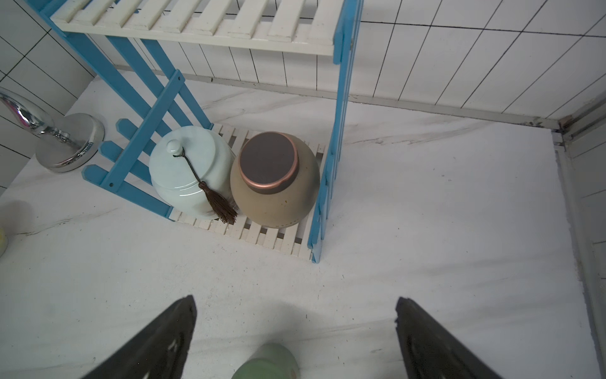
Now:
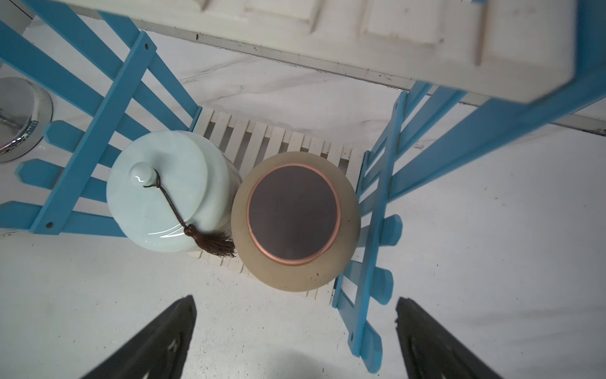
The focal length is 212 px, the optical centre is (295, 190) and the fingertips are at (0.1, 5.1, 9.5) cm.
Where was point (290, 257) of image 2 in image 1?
[264, 181]
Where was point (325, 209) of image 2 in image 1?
[287, 154]
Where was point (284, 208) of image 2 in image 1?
[262, 155]
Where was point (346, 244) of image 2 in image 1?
[304, 182]
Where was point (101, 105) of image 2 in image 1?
[149, 112]
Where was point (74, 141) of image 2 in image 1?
[131, 133]
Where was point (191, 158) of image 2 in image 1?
[205, 139]
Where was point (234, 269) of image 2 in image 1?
[235, 236]
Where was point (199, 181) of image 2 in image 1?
[209, 152]
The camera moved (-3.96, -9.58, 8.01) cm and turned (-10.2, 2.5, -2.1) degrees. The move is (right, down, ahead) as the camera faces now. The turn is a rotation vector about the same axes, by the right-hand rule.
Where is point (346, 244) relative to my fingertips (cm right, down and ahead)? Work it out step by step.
Same point in image 1: (304, 182)
Lens distortion: small
Without the rotation = (304, 182) rotated by (10.2, -2.5, 2.1) degrees = (296, 144)
Disparity in y = 144 − 244 = -100 px
Pixels from centre = 144 − 190 = -46 px
Depth = (focal length × move down − pixels from centre × move ahead) / disparity = (212 × (-9.58) − (-46) × 8.01) / (-100) = (-2030.96 − (-368.46)) / (-100) = -1662.5 / (-100) = 16.6 cm
Right of the camera ≈ 4.0 cm
Down from the camera ≈ 4.0 cm
From the fingertips = (right, down, depth) − fingertips = (4.0, 4.0, 16.6) − (0.1, 5.1, 9.5) = (3.9, -1.1, 7.1) cm
If I closed now, would that point be between the fingertips? no
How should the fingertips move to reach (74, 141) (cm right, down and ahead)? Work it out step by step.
Same point in image 1: (131, 133)
Lens distortion: small
Without the rotation = (131, 133) rotated by (10.2, -2.5, 2.1) degrees = (106, 80)
Disparity in y = 80 − 141 = -61 px
Pixels from centre = 80 − 190 = -110 px
Depth = (focal length × move down − pixels from centre × move ahead) / disparity = (212 × (-9.58) − (-110) × 8.01) / (-61) = (-2030.96 − (-881.1)) / (-61) = -1149.86 / (-61) = 18.9 cm
Right of the camera ≈ -19.7 cm
Down from the camera ≈ -4.0 cm
From the fingertips = (right, down, depth) − fingertips = (-19.7, -4.0, 18.9) − (0.1, 5.1, 9.5) = (-19.8, -9.1, 9.4) cm
If I closed now, would that point be between the fingertips? no
